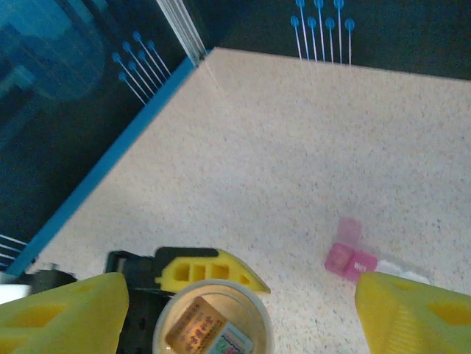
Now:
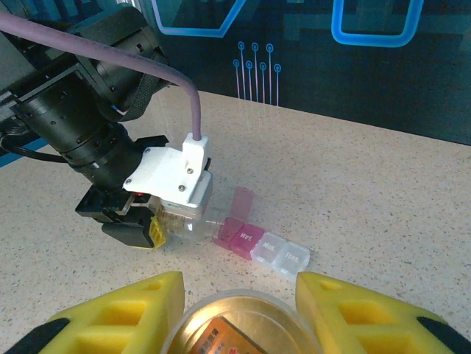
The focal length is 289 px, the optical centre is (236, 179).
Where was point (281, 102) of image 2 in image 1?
[355, 62]
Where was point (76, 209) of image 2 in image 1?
moved
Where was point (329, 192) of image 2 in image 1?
[435, 194]
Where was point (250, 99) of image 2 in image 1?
[315, 60]
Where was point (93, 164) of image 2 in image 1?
moved
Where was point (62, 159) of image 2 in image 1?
moved
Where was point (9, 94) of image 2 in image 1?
moved
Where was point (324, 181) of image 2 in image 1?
[427, 179]
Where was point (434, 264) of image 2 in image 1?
out of view
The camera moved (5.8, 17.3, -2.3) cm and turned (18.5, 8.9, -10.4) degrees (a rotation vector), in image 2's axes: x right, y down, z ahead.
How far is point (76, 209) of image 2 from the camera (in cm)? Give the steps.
In image 1: it moved, so can't triangulate
Estimated depth ~ 28.0 cm
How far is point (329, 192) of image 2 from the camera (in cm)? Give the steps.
In image 1: (435, 194)
Lens distortion: small
Corrected for the turn = (435, 194) rotated by (-18.5, -8.9, 10.4) degrees = (375, 319)
Parallax in y = 319 - 192 = 127 px
Pixels from centre = 319 - 179 = 140 px
Depth = (focal length * move down - pixels from centre * move ahead) / parallax = (289 * 17.3 - 140 * (-2.3)) / 127 = (4999.7 - (-322)) / 127 = 5321.7 / 127 = 41.9 cm
